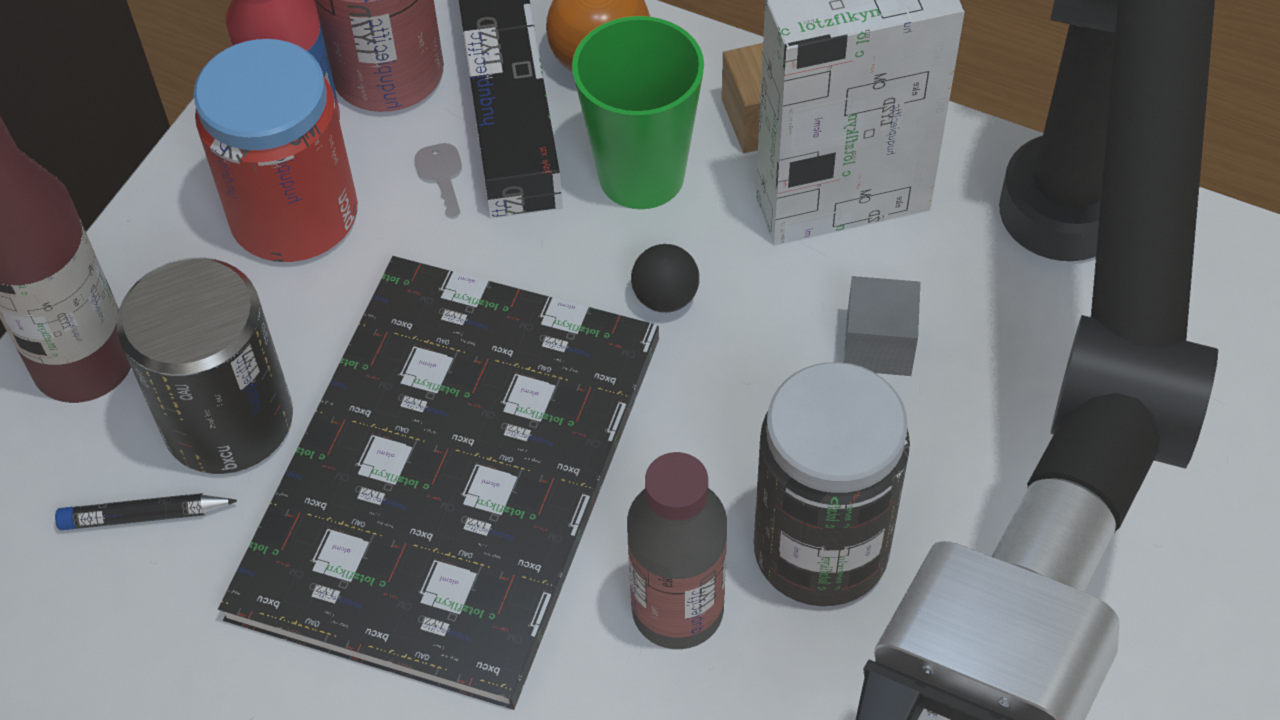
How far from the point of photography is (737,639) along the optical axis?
3.296 ft

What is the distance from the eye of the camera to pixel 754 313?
1.118 metres

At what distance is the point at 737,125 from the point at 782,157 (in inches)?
4.33

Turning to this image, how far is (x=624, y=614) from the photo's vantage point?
101.4 centimetres

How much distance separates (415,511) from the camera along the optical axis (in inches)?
40.71

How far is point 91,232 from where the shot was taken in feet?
3.808

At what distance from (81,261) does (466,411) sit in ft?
0.726

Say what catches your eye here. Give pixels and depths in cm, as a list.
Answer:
- key (441, 172): 117.7 cm
- box (852, 110): 105.8 cm

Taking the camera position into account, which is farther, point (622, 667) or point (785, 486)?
point (622, 667)

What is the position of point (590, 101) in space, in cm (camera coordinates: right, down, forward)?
(-2.8, -14.5, 108.0)

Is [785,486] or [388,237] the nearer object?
[785,486]

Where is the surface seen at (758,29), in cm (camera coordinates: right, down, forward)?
(14.6, -40.8, 236.8)

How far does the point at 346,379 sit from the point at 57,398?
0.548ft

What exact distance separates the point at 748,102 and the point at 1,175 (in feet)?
1.421

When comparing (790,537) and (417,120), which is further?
(417,120)

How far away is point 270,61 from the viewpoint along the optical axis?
1075mm

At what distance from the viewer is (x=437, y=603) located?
1004 millimetres

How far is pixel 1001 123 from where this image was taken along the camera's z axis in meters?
1.193
